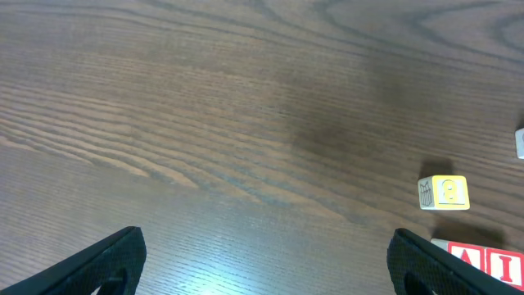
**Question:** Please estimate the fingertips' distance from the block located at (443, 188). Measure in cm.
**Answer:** Looks like 21.8 centimeters.

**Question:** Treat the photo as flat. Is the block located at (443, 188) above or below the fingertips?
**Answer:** In the photo, the block located at (443, 188) is above the fingertips.

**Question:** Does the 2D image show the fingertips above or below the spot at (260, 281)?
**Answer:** The fingertips appear above the spot at (260, 281) in the 2D image.

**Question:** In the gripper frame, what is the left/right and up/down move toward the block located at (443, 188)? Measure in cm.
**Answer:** It's 16.3 centimeters to the right and 6.6 centimeters down in the gripper's frame.

